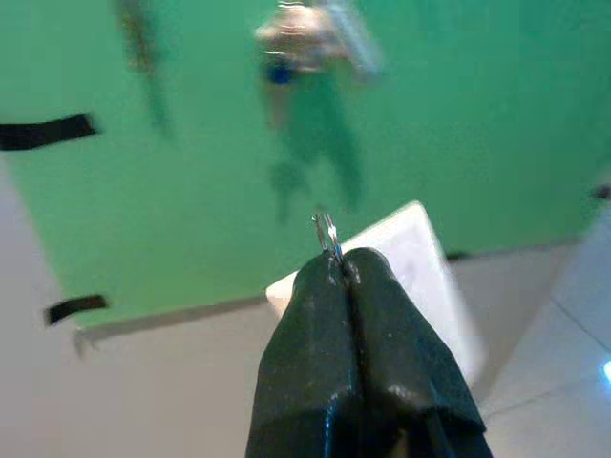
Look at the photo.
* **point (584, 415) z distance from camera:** 81.5 centimeters
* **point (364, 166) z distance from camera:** 31.0 centimeters
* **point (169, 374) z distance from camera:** 39.8 centimeters
